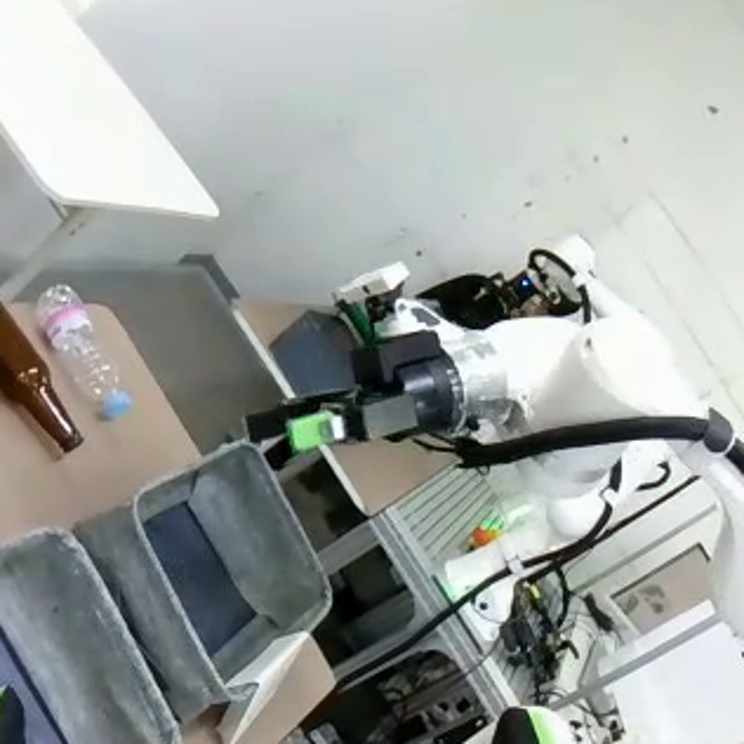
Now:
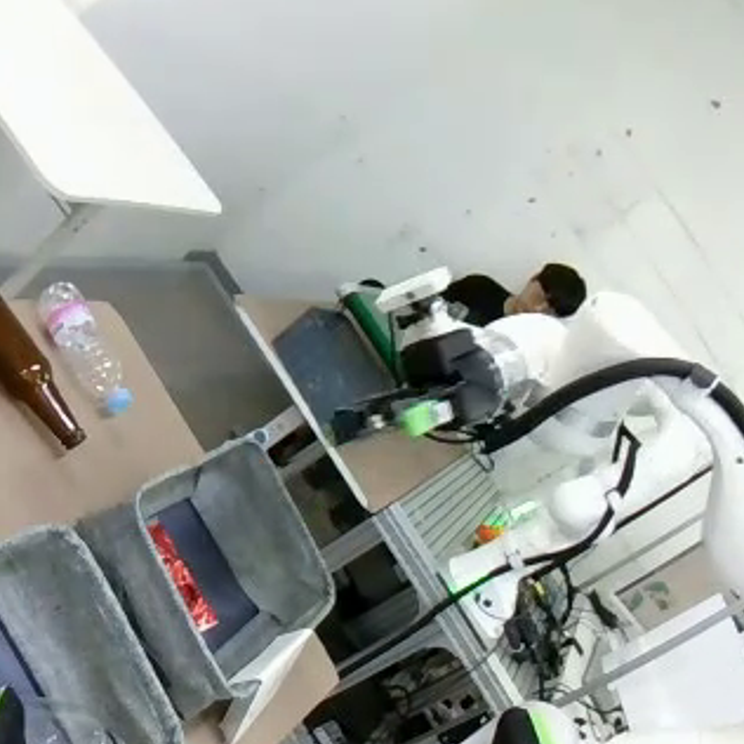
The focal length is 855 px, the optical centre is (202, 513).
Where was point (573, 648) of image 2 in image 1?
[569, 651]
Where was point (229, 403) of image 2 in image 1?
[226, 407]
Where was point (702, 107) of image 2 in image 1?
[699, 112]
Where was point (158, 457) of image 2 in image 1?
[156, 461]
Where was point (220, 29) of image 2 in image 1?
[217, 32]
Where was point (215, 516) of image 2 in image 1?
[212, 520]
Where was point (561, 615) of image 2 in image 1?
[557, 618]
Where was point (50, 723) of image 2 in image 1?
[48, 726]
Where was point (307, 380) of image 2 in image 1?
[304, 383]
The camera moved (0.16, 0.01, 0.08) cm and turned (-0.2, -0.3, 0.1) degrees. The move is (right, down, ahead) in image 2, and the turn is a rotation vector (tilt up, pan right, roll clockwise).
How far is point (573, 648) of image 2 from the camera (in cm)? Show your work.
Same point in image 1: (569, 651)
Lens distortion: too large to triangulate
Depth by eye: about 222.7 cm
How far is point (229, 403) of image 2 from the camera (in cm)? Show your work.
Same point in image 1: (226, 407)
Lens distortion: small
Without the rotation = (226, 407) rotated by (0.2, 0.3, -0.1) degrees = (230, 404)
Disparity in x = 230 - 229 = 1 px, too small to triangulate
Depth by eye: about 314.0 cm
